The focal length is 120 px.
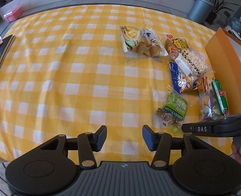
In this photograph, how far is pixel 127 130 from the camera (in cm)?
22.7

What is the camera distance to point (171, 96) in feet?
0.766

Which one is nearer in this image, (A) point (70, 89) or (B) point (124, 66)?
(A) point (70, 89)

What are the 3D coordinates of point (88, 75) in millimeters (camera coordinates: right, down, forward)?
(-72, -50, 264)

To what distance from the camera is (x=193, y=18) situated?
113.8 cm

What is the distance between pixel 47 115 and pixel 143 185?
24.0cm

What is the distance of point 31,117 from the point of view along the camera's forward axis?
0.214m

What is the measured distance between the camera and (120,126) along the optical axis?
0.750 ft

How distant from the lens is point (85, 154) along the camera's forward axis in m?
0.071

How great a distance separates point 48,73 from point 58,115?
0.109m

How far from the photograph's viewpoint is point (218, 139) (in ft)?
0.759

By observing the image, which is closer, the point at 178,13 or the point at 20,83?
the point at 20,83

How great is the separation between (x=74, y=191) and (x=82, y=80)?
241mm

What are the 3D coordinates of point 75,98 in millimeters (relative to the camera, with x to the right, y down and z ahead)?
(-93, 0, 242)

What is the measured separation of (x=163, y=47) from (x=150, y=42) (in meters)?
0.039

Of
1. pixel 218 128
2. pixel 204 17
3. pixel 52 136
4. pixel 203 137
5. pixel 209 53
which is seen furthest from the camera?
pixel 204 17

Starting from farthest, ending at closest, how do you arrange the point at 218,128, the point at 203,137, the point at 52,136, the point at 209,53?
the point at 209,53, the point at 203,137, the point at 52,136, the point at 218,128

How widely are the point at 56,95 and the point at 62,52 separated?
0.123 meters

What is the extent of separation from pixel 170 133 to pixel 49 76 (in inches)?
11.83

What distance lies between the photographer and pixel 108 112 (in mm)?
237

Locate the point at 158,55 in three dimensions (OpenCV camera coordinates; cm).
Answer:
(9.4, -10.6, 27.9)

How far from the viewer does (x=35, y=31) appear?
0.317 metres
